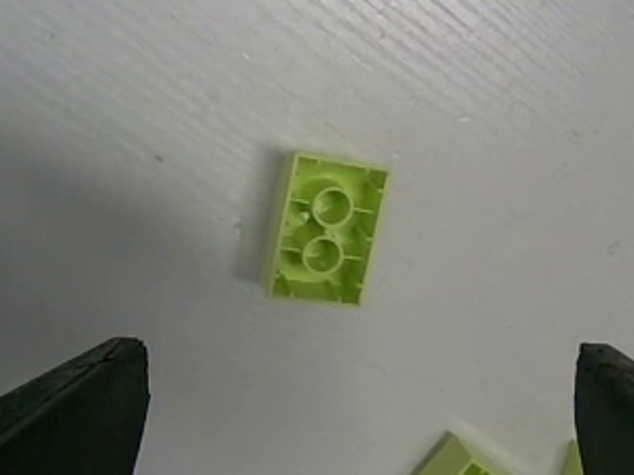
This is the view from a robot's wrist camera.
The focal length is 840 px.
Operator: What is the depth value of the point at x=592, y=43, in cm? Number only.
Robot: 28.7
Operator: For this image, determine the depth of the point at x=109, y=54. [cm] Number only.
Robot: 25.6
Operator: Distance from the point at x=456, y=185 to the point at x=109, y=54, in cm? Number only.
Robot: 12.2
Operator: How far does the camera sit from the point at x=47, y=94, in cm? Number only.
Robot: 25.6
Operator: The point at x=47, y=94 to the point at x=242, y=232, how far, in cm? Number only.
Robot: 7.3
